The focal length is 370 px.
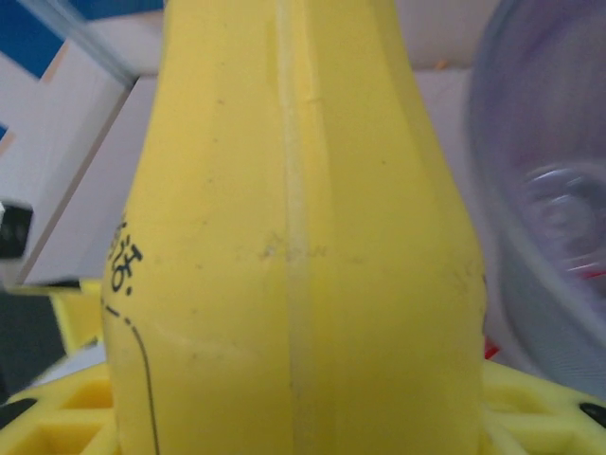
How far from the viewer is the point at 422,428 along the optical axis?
0.183ft

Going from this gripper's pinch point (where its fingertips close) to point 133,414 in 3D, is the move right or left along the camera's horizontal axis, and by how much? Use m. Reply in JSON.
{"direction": "left", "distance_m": 0.026}

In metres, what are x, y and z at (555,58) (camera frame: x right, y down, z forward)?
(0.136, -0.091, 0.198)

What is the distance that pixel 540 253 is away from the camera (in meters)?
0.121

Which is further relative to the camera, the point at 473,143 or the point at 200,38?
the point at 473,143

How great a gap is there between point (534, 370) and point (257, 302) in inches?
14.43

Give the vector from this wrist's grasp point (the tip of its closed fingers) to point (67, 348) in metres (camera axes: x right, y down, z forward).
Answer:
(-0.131, 0.033, 0.110)

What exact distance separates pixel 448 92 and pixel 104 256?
0.587 meters

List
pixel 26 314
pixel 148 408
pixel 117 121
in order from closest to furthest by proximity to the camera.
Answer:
pixel 148 408
pixel 26 314
pixel 117 121

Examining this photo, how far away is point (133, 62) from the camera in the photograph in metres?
0.790

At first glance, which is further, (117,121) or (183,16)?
(117,121)

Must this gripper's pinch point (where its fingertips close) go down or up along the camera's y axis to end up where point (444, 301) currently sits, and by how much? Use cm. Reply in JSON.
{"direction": "up", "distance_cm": 2.3}

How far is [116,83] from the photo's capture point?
82.9cm

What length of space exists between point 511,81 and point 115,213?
0.649 meters

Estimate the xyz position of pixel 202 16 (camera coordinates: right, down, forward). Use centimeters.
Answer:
(-1.7, -3.6, 6.4)

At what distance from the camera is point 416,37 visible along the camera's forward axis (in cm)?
49.2

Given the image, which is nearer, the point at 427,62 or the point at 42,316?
the point at 42,316

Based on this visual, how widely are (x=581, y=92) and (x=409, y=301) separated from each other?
0.820ft

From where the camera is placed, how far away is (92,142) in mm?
802

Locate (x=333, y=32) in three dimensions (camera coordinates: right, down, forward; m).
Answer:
(0.005, -0.032, 0.060)

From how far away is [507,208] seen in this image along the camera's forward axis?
131mm

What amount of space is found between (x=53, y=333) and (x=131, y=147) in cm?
59.1

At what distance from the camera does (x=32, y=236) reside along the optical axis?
29.01 inches

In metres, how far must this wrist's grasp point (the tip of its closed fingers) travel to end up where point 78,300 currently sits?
0.173

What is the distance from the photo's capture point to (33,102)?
696 mm

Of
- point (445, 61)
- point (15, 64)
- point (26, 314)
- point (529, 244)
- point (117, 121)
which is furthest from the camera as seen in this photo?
point (117, 121)

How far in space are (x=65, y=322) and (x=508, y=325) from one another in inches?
14.26
